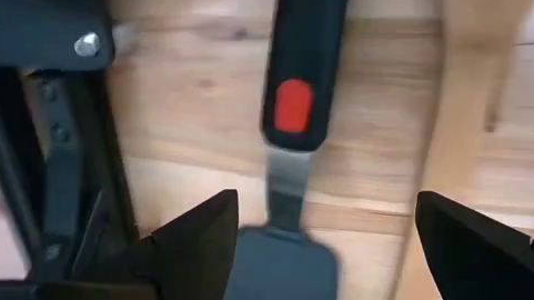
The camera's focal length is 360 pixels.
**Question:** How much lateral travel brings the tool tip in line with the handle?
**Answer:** left: 0.6 cm

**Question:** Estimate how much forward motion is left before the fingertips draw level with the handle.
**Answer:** 3.2 cm

